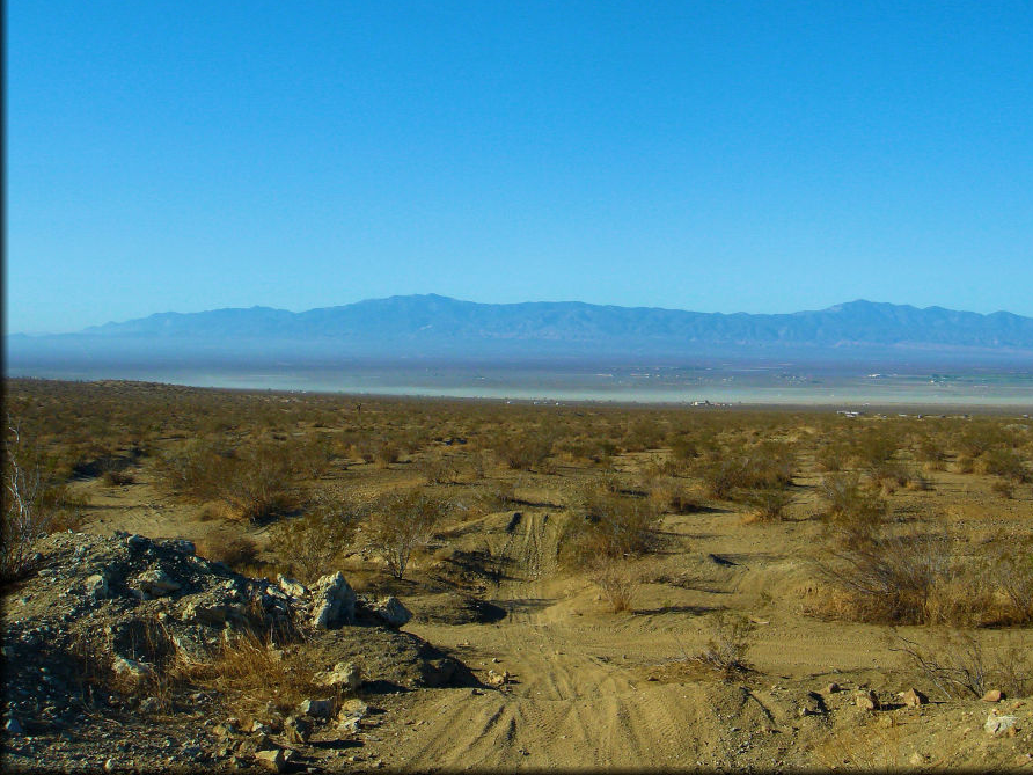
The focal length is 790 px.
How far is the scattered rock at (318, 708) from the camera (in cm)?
726.6
